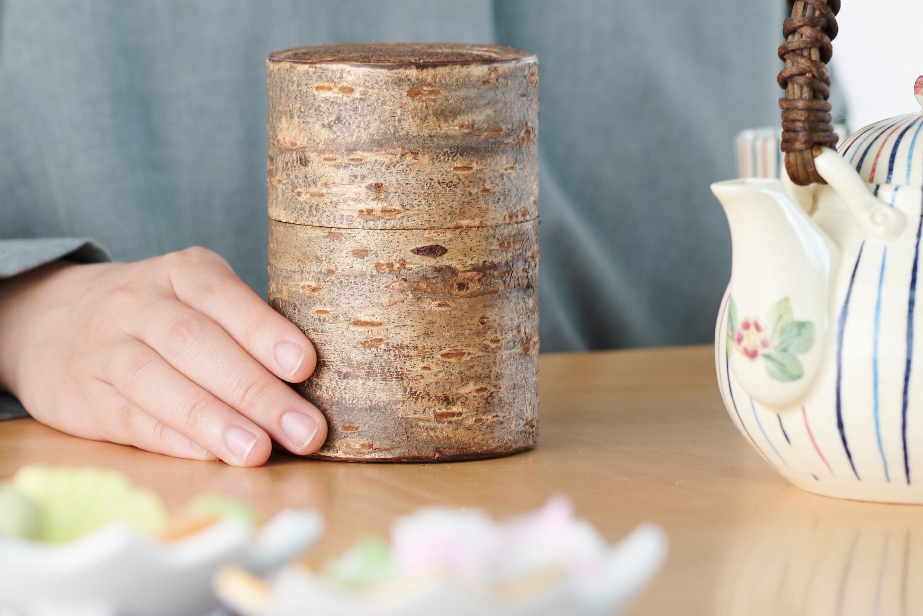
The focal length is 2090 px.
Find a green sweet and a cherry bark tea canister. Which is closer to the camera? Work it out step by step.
Green sweet: pixel (87, 502), depth ≈ 44.9 cm
Cherry bark tea canister: pixel (407, 242), depth ≈ 62.5 cm
Depths: 44.9 < 62.5
Closer: green sweet
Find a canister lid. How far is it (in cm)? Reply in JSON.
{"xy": [402, 136], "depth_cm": 61.9}
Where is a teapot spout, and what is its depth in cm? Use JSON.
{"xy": [775, 292], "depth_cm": 57.0}
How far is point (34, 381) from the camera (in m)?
0.703
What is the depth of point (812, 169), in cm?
58.3
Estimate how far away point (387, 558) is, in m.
0.421
